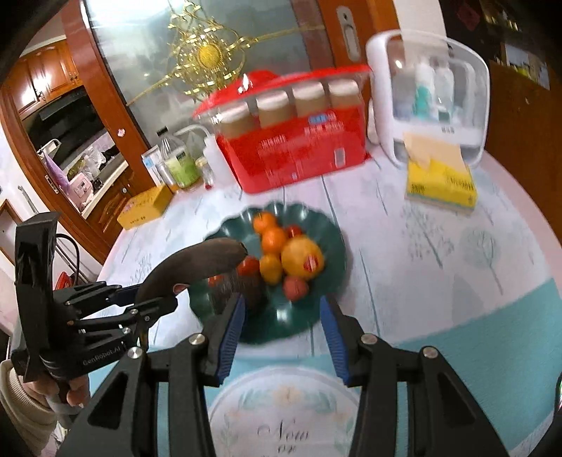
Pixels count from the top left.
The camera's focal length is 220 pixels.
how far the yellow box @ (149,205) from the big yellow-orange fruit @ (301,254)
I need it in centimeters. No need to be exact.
46 centimeters
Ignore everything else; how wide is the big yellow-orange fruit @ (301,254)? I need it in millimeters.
57 millimeters
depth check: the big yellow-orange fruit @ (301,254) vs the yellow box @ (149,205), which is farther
the yellow box
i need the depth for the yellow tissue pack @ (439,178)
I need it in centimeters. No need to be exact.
27 centimeters
